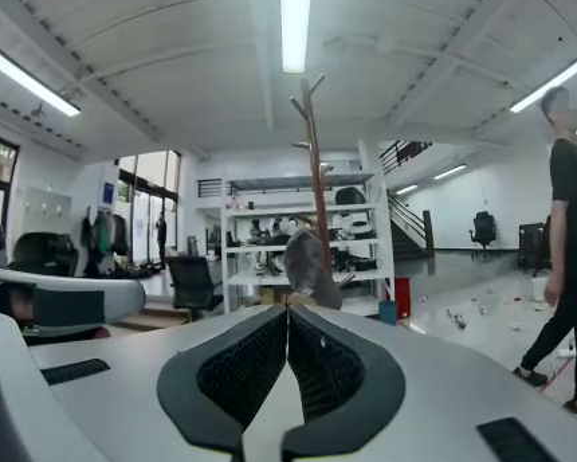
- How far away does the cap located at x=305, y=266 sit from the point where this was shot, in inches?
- That's 23.0 inches.
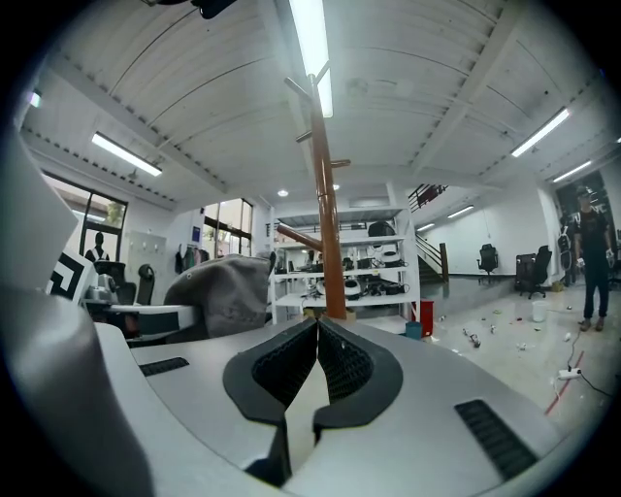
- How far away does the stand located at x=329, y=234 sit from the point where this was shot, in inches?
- That's 9.3 inches.
